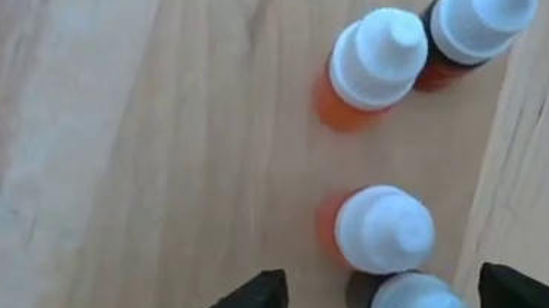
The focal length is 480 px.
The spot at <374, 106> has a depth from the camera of 97 millimeters.
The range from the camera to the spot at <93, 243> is 113 millimeters.
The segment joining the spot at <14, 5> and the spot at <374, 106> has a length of 85 millimeters.
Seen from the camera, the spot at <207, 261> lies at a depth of 114 millimeters.
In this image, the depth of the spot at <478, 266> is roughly 117 millimeters.
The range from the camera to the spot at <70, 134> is 116 millimeters.
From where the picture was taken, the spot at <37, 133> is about 116 millimeters away.
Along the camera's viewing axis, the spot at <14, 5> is 119 millimeters out.
